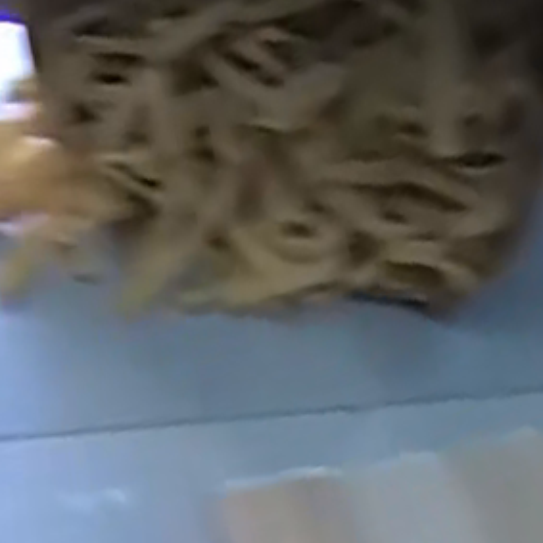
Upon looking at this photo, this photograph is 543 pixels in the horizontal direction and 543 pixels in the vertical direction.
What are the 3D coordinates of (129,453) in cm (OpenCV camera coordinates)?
(-6.3, 8.0, 57.4)

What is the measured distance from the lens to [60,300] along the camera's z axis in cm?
67.8

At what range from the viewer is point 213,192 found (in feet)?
2.347

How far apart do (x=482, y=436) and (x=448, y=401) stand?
26mm

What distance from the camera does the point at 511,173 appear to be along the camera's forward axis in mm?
656

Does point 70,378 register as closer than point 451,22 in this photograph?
Yes

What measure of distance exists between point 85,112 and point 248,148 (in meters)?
0.092

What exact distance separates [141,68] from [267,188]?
9.7cm

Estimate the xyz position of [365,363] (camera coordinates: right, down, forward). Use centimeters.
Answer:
(4.7, 4.5, 63.4)

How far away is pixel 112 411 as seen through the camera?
0.603 m

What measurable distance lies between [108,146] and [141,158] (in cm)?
1.8

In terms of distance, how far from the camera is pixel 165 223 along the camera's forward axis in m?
0.666

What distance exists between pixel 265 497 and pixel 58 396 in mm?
121

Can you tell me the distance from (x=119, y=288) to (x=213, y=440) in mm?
119

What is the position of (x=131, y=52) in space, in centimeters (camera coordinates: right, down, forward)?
(-7.4, -11.6, 66.8)

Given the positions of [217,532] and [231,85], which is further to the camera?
[231,85]

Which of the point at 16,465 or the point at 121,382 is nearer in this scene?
the point at 16,465

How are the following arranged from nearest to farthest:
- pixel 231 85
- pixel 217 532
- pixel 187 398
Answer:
pixel 217 532, pixel 187 398, pixel 231 85

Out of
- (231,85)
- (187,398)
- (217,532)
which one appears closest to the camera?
(217,532)

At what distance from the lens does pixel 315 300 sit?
661 mm

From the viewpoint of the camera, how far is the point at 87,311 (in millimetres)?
670

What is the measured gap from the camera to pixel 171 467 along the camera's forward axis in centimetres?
56.8

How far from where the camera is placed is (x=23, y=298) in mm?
680
